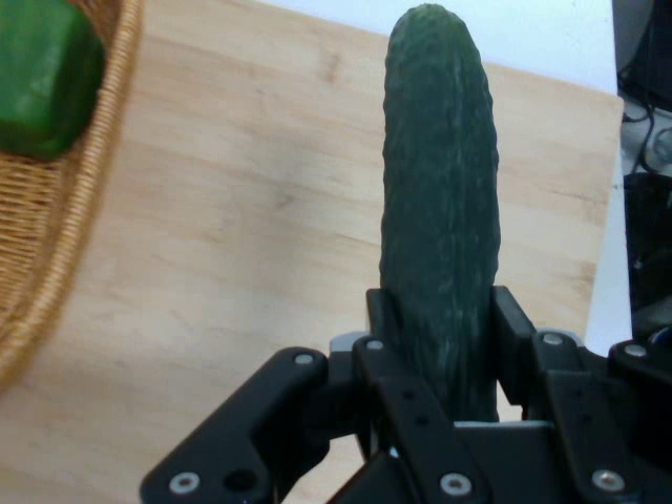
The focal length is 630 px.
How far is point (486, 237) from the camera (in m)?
0.183
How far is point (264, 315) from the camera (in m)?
0.359
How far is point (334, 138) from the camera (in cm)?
39.8
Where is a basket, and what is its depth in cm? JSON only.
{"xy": [47, 198], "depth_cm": 36.9}
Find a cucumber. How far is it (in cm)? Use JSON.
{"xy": [439, 228], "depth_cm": 17.9}
